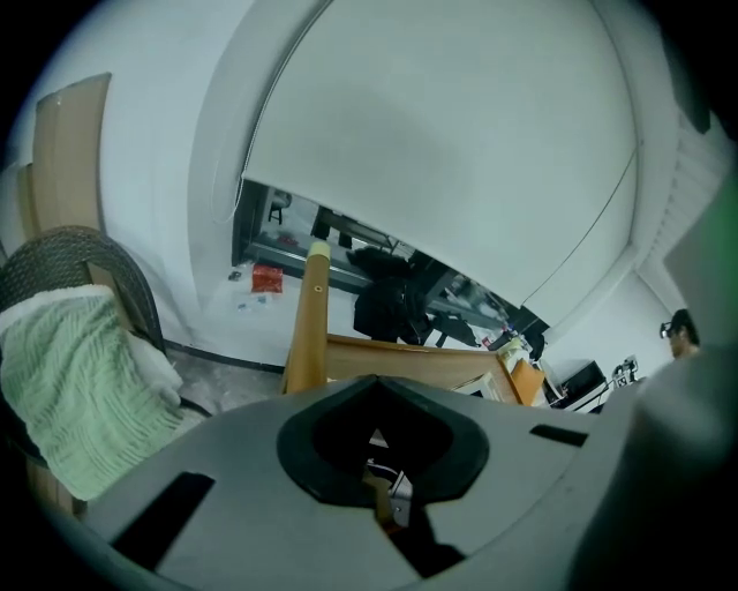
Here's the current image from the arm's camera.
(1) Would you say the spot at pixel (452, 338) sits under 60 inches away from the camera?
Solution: yes
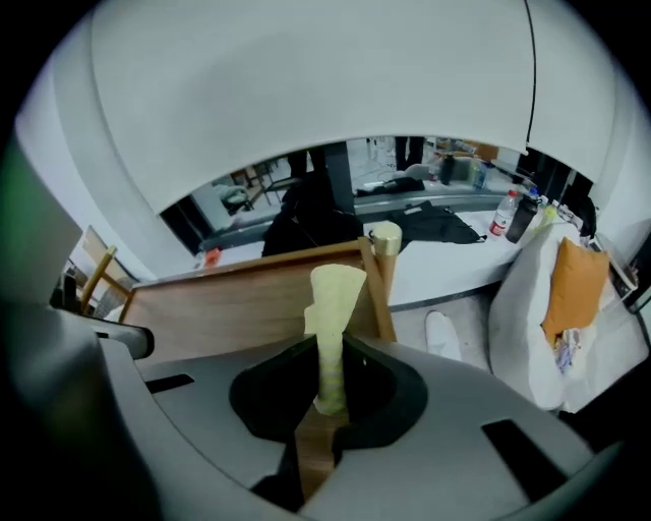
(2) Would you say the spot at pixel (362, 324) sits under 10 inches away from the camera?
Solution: yes
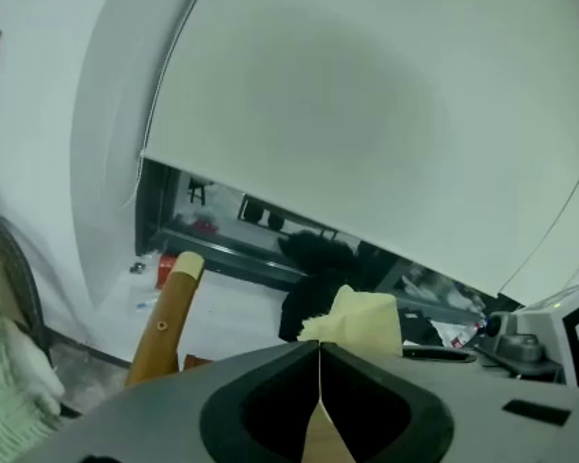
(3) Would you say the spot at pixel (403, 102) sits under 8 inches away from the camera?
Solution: no
